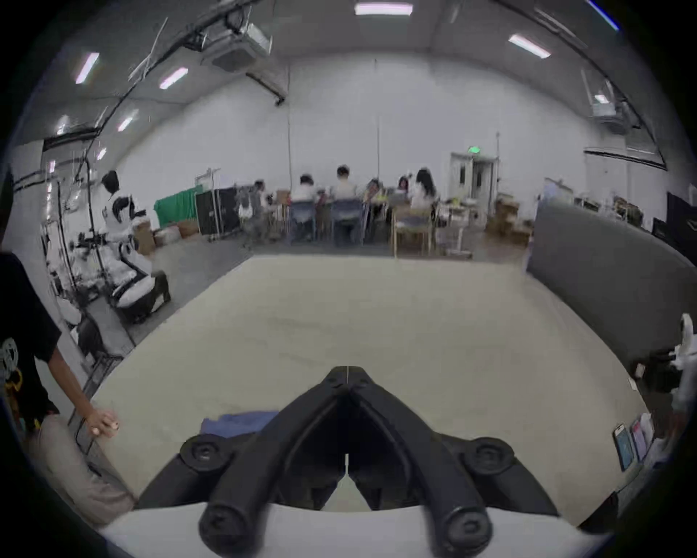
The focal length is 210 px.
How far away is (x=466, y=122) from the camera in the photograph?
4191mm

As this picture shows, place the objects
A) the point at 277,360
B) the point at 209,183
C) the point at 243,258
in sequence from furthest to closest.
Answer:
the point at 209,183
the point at 243,258
the point at 277,360

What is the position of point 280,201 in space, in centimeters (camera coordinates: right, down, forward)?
(-143.6, -163.4, 396.4)

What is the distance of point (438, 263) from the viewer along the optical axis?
4.231ft

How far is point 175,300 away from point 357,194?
9.710 feet

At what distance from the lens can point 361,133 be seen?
4.817m

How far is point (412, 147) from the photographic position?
4.827m

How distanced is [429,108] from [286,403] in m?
6.811

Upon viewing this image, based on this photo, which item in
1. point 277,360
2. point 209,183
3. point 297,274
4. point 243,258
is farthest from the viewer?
point 209,183

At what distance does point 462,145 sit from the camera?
14.942 feet

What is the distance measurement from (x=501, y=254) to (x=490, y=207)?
2.859 metres

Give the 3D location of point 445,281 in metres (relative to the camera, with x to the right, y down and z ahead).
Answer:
(0.519, 0.007, 1.028)

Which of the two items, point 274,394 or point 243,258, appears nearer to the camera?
point 274,394

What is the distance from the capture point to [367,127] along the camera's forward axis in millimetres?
4717

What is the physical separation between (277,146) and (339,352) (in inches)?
259.79

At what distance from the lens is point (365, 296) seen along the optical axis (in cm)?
90.2

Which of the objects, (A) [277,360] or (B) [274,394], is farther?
(A) [277,360]

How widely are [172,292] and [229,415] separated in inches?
106.37

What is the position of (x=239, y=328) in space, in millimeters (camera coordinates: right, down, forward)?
(-406, 180, 685)

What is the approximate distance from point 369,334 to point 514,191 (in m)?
7.316

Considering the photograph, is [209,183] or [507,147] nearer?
[507,147]

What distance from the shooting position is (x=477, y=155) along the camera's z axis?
459.9 cm

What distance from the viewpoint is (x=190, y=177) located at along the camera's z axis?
5711 millimetres
